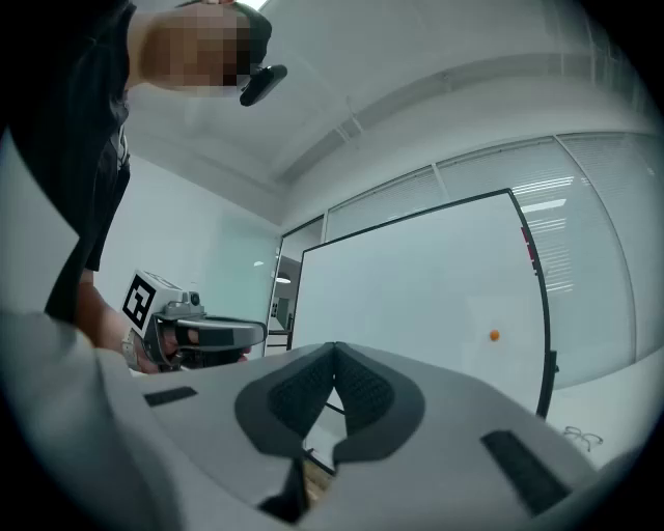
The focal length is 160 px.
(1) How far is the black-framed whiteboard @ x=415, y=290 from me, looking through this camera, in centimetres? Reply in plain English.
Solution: Measured from the camera, the black-framed whiteboard @ x=415, y=290 is 55.0 cm away.
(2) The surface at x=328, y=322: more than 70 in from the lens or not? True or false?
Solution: False.
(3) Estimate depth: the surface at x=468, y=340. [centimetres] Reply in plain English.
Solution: The distance from the camera to the surface at x=468, y=340 is 37.7 cm.
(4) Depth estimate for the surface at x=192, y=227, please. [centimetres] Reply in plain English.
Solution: The surface at x=192, y=227 sits 140.8 cm from the camera.
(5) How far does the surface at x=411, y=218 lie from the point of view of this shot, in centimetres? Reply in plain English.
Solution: In camera coordinates, the surface at x=411, y=218 has a depth of 64.1 cm.
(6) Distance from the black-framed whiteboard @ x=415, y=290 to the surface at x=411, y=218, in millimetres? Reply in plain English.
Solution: Measured point to point, the surface at x=411, y=218 and the black-framed whiteboard @ x=415, y=290 are 322 mm apart.
